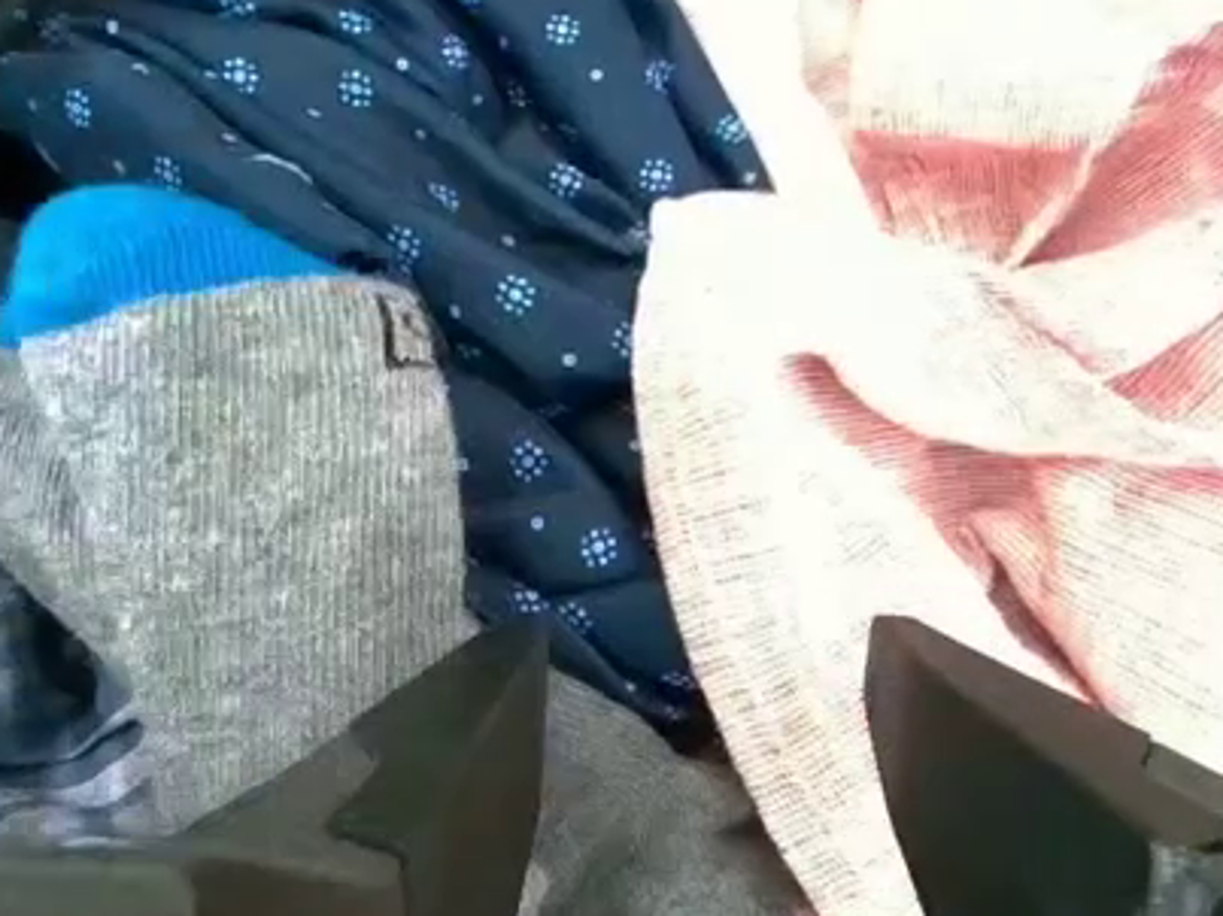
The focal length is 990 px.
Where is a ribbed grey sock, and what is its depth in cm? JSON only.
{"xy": [232, 514], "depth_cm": 9.5}
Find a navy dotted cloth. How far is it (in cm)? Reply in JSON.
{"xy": [405, 150], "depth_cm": 13.0}
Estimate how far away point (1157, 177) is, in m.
0.13
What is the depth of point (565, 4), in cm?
13.9
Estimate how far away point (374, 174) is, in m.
0.13
